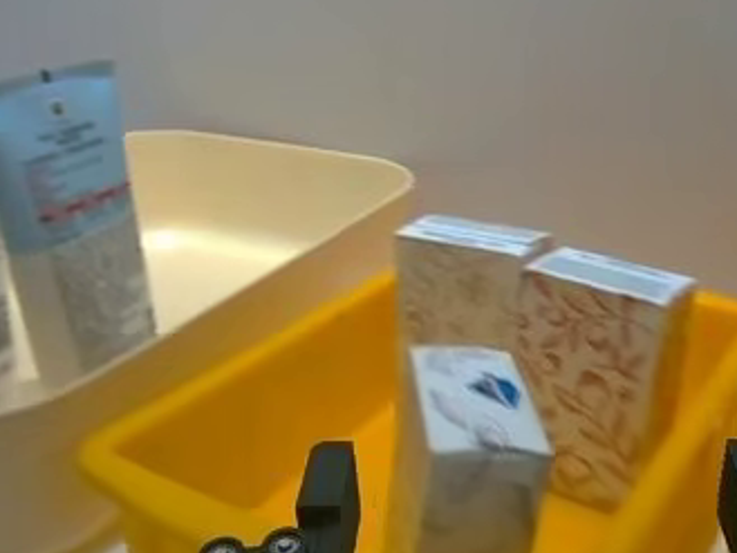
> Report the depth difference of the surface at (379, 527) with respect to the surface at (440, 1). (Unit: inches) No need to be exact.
About -6 inches
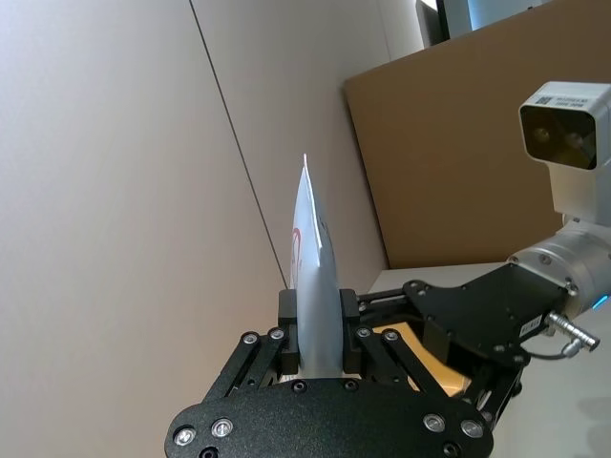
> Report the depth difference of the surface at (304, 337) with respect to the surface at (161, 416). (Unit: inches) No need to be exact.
About -11 inches
